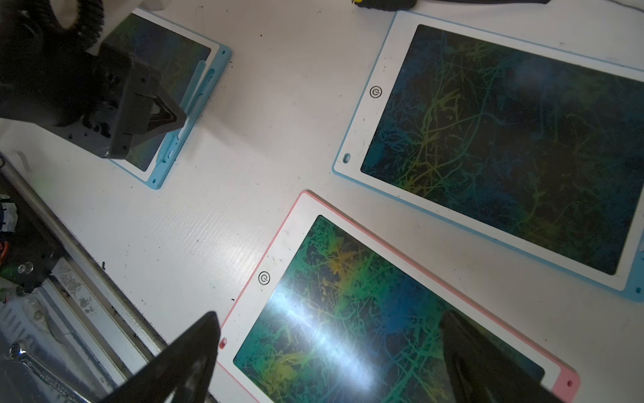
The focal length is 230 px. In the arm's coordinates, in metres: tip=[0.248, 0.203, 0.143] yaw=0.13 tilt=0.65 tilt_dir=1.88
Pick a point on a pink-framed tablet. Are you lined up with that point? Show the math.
Pink-framed tablet: at (332, 330)
Going straight down, the gripper lands at: (343, 279)
Error right in the picture ≈ -0.011 m
Error up in the picture ≈ -0.044 m
Picture right, in the arm's axes = (cos(yaw), sin(yaw)) = (cos(0.13), sin(0.13)) = (0.992, 0.130)
Picture up, in the arm's axes = (-sin(yaw), cos(yaw)) = (-0.130, 0.992)
Move = error right * picture right + error up * picture up = -0.011 * (0.992, 0.130) + (-0.044) * (-0.130, 0.992) = (-0.005, -0.045) m
New position = tip + move = (0.248, 0.203) + (-0.005, -0.045) = (0.243, 0.158) m
Distance to move = sqrt((-0.005)^2 + (-0.045)^2) = 0.045 m
Lined up (within 0.02 m)? 0.045 >= 0.02, so no
